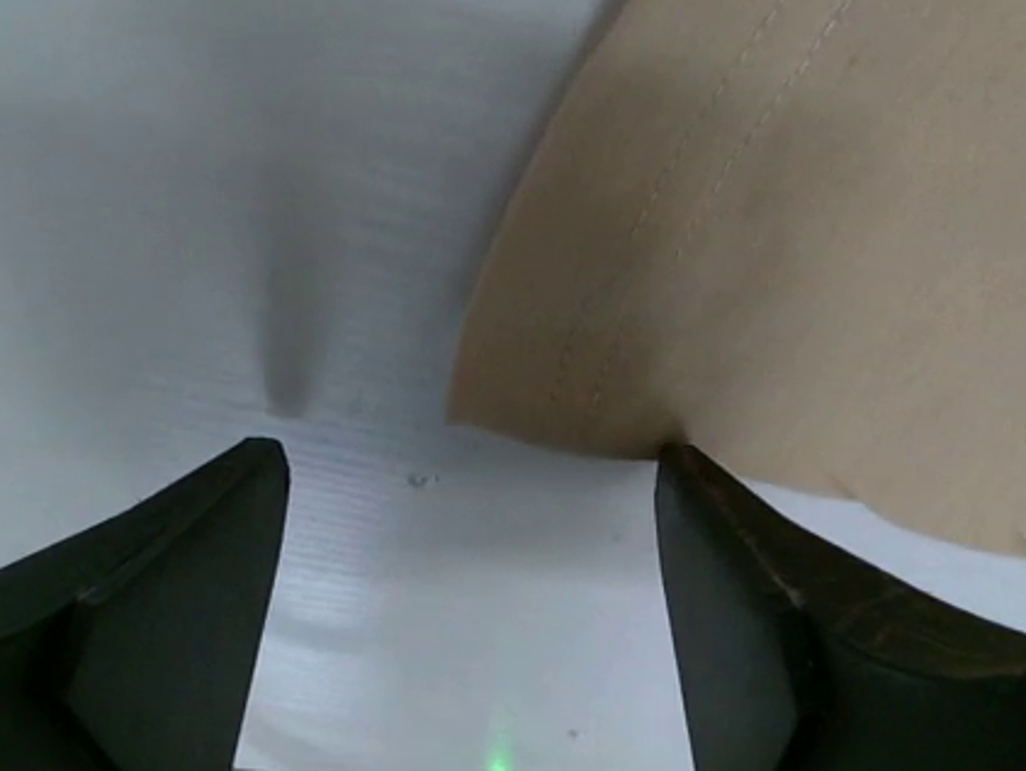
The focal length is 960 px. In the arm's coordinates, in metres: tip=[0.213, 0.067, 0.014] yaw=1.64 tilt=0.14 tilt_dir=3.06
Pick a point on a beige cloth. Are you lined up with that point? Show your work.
Beige cloth: at (903, 212)
Going straight down, the gripper lands at: (465, 434)
Error right in the image ≈ 0.058 m
Error up in the image ≈ 0.043 m
Image right, in the arm's axes = (cos(yaw), sin(yaw)) = (cos(1.64), sin(1.64)) = (-0.069, 0.998)
Image up, in the arm's axes = (-sin(yaw), cos(yaw)) = (-0.998, -0.069)
Move = error right × image right + error up × image up = 0.058 × (-0.069, 0.998) + 0.043 × (-0.998, -0.069) = (-0.047, 0.055) m
New position = tip + move = (0.213, 0.067) + (-0.047, 0.055) = (0.166, 0.122) m
Length of the move = √((-0.047)² + 0.055²) = 0.072 m
Lined up (within 0.02 m)? 0.072 ≥ 0.02, so no
